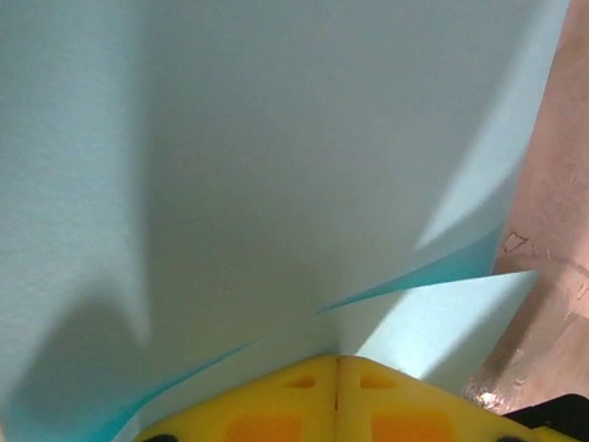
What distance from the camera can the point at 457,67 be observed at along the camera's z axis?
0.08 meters

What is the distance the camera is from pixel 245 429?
7.5 cm

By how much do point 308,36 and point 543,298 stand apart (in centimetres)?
13.5

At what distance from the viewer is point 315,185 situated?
7.2 cm

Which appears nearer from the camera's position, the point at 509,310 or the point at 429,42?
the point at 429,42

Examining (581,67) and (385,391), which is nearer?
(385,391)

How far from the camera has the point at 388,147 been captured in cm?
7.9

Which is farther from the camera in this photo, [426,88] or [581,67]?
[581,67]

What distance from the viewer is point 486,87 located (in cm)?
9.1

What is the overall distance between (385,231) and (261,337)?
0.03 meters

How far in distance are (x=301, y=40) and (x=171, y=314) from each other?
0.04 metres

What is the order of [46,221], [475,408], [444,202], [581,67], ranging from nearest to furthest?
[46,221], [475,408], [444,202], [581,67]

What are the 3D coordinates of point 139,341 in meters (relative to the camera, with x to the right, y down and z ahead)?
(-0.018, 0.014, 0.064)

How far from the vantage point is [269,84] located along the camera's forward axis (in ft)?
0.20

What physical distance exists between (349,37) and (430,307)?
5.9cm

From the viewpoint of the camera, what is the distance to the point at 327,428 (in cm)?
6.8

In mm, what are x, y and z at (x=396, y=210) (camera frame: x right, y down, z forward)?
(17, -2, 87)

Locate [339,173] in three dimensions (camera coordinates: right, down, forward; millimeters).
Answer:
(7, -7, 74)

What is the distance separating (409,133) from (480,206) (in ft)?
0.11

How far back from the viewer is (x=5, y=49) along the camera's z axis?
0.141ft

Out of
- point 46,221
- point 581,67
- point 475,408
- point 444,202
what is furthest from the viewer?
point 581,67

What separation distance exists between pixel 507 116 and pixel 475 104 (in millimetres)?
13

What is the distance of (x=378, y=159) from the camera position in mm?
79
